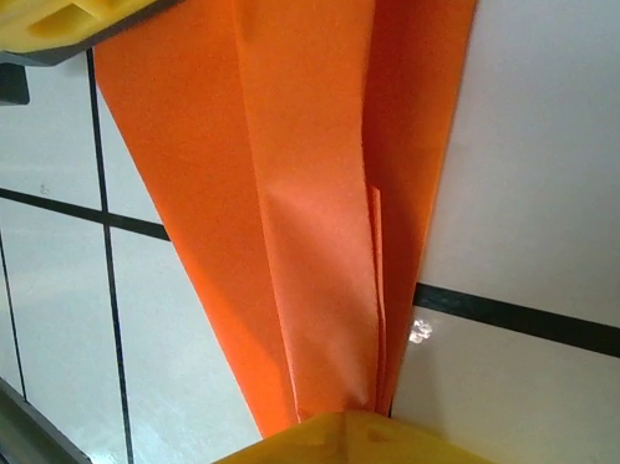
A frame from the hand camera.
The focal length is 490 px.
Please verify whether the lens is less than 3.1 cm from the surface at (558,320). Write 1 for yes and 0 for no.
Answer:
0
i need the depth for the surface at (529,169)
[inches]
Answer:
2.6 in.
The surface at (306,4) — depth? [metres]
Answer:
0.077 m.
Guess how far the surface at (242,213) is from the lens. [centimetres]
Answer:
10.1 cm.
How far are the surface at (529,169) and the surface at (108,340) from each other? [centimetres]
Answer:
14.2 cm.
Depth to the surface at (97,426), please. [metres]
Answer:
0.179 m.
